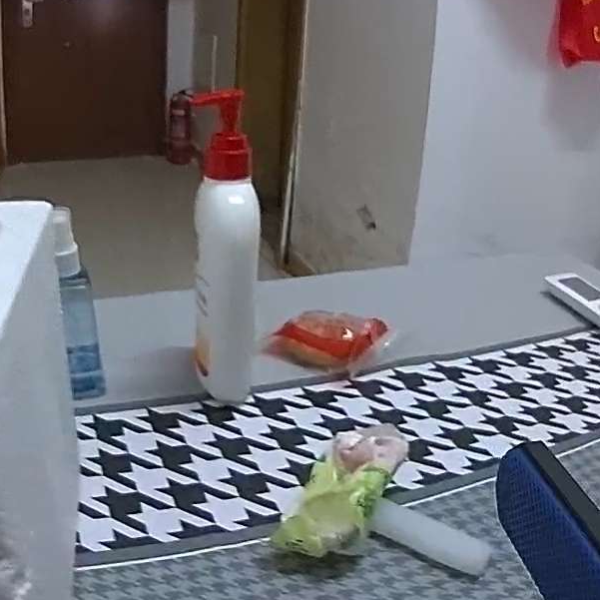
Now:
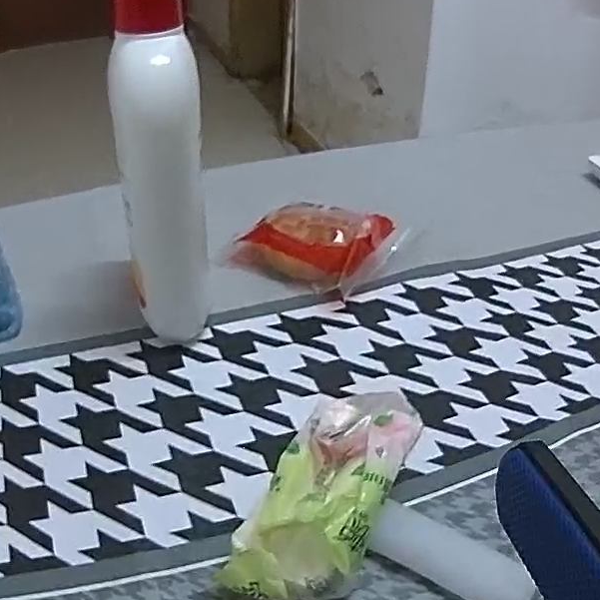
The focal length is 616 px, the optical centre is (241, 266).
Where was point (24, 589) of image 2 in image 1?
[127, 557]
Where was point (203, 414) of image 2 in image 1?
[251, 450]
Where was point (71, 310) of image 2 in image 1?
[145, 379]
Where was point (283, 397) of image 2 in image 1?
[307, 440]
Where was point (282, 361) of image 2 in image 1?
[306, 418]
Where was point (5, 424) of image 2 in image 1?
[102, 453]
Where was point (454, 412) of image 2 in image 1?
[431, 453]
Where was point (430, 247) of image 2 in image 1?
[415, 344]
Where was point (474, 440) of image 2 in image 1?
[445, 470]
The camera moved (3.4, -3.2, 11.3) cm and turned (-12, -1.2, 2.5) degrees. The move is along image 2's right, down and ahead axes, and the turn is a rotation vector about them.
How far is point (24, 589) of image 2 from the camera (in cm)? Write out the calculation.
Match in image 1: (127, 557)
Lens distortion: too large to triangulate
Estimated depth: about 19.3 cm
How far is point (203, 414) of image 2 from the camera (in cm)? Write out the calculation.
Match in image 1: (251, 450)
Lens distortion: small
Without the rotation = (251, 450) rotated by (12, 1.2, -2.5) degrees = (268, 315)
Disparity in y = 315 - 414 = -99 px
Pixels from centre = 315 - 266 = 49 px
Depth = (focal length * move down - pixels from centre * move ahead) / disparity = (616 * (-3.2) - 49 * 11.3) / (-99) = (-1971.2 - 553.7) / (-99) = -2524.9 / (-99) = 25.5 cm
